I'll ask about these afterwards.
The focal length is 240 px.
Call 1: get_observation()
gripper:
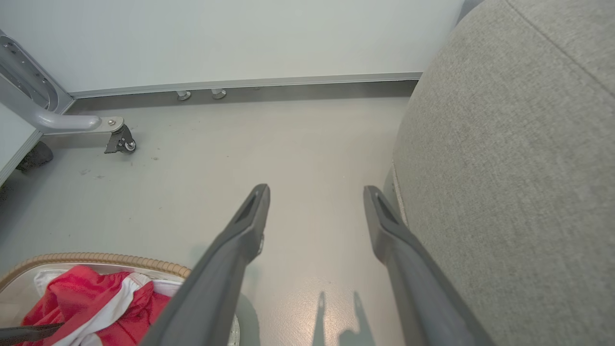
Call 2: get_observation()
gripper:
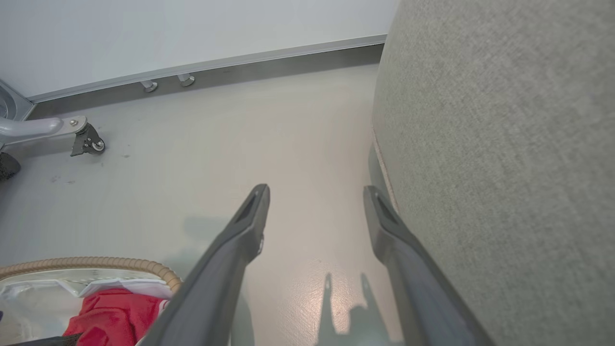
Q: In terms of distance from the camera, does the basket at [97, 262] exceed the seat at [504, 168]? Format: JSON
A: {"answer": true}
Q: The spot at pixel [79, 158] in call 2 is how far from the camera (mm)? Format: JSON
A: {"answer_mm": 520}
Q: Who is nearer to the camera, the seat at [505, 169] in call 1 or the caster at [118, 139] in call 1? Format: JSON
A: {"answer": "seat"}
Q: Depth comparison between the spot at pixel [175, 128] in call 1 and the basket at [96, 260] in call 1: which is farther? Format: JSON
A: {"answer": "spot at pixel [175, 128] in call 1"}
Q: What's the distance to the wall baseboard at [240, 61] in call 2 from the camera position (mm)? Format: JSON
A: {"answer_mm": 514}
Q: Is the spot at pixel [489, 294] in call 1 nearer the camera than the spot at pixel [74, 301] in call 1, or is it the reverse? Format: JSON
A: {"answer": "spot at pixel [489, 294] in call 1"}
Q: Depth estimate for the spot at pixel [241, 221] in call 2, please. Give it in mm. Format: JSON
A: {"answer_mm": 86}
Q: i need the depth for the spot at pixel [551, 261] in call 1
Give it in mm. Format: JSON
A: {"answer_mm": 107}
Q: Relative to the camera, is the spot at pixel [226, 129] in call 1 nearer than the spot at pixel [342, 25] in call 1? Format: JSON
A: {"answer": false}
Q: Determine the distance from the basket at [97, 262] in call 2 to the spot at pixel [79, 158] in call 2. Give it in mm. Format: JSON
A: {"answer_mm": 440}
